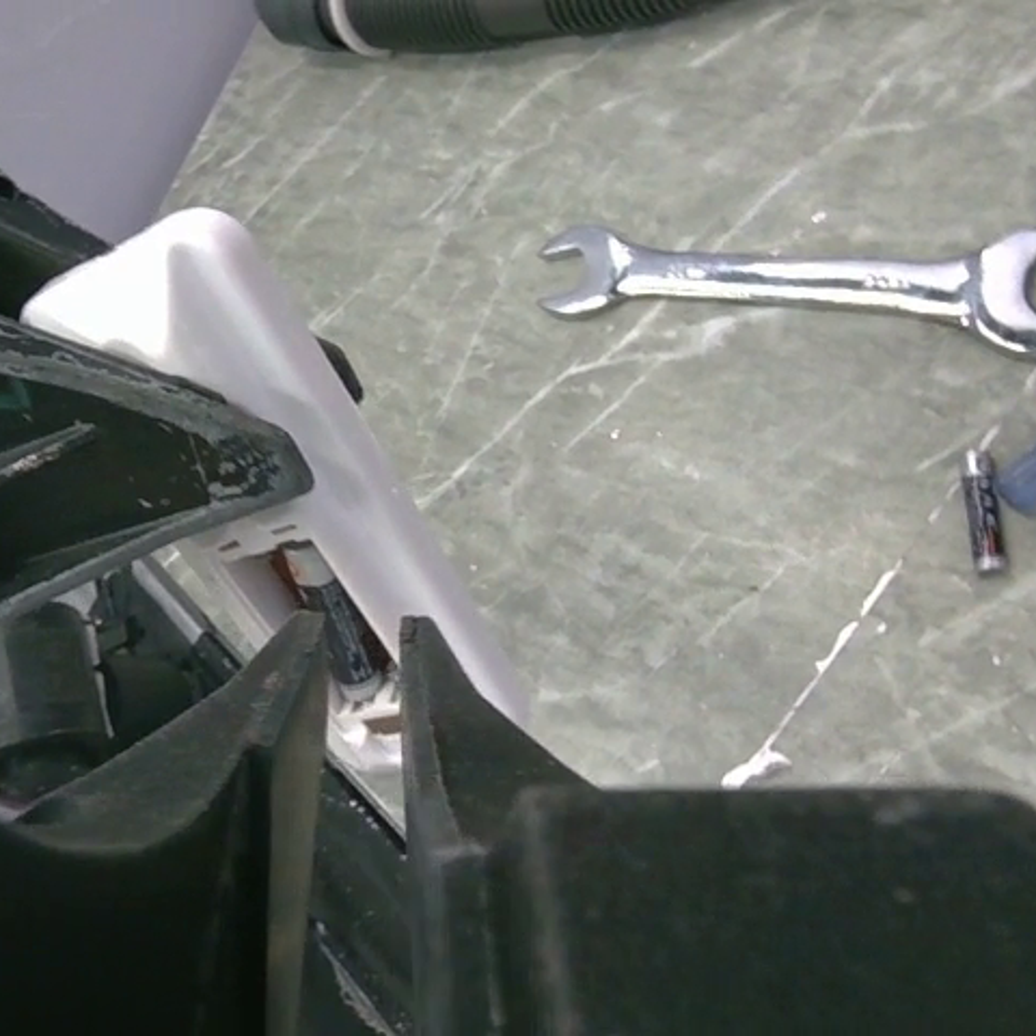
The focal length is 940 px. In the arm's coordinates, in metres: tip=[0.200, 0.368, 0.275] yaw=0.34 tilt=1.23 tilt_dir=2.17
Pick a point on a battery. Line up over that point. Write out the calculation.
Battery: at (978, 465)
Where the gripper would land: (789, 715)
Gap right in the picture ≈ 0.075 m
Gap up in the picture ≈ 0.082 m
Picture right, in the arm's axes = (cos(yaw), sin(yaw)) = (cos(0.34), sin(0.34)) = (0.943, 0.333)
Picture up, in the arm's axes = (-sin(yaw), cos(yaw)) = (-0.333, 0.943)
Move = gap right · picture right + gap up · picture up = 0.075 · (0.943, 0.333) + 0.082 · (-0.333, 0.943) = (0.043, 0.102) m
Target = tip + move = (0.200, 0.368) + (0.043, 0.102) = (0.243, 0.470) m
Distance to move = √(0.043² + 0.102²) = 0.111 m
Lined up before the move (within 0.02 m)? 0.111 ≥ 0.02, so no
